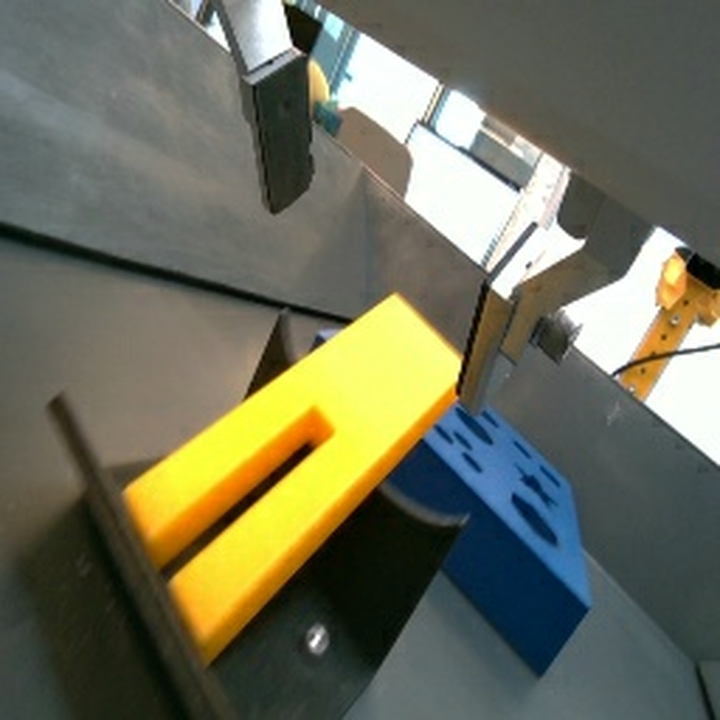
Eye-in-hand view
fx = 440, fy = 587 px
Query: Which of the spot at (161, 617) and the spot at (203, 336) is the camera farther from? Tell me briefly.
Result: The spot at (203, 336) is the more distant one.
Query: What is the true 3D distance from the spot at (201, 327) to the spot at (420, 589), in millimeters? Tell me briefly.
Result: Estimated: 237 mm.
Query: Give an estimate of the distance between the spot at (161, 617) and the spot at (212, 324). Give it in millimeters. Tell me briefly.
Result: Just about 258 mm.
